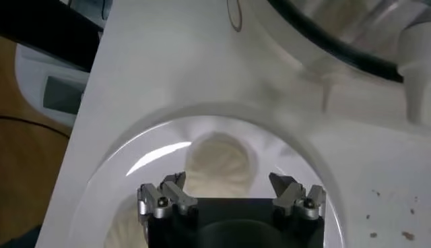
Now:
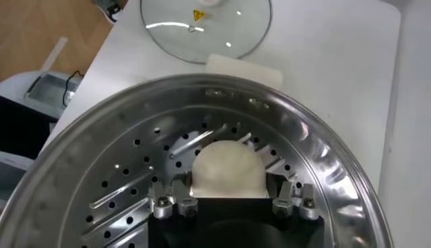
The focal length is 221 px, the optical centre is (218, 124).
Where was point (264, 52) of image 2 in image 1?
out of view
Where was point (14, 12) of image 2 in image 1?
out of view
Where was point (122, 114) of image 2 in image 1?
out of view
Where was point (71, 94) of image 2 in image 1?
[109, 8]
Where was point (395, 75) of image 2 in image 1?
out of view
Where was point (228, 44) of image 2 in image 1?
out of view
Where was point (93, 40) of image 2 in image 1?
out of view
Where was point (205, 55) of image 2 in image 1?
out of view
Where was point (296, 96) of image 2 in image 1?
out of view
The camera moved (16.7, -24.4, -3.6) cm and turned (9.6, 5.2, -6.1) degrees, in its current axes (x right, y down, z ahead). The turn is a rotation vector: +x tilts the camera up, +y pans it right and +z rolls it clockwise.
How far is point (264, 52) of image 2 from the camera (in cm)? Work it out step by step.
Same point in image 1: out of view, so can't triangulate
Estimated depth ≈ 46.1 cm
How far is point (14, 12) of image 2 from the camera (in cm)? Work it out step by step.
Same point in image 1: out of view, so can't triangulate
Estimated depth ≈ 127.0 cm
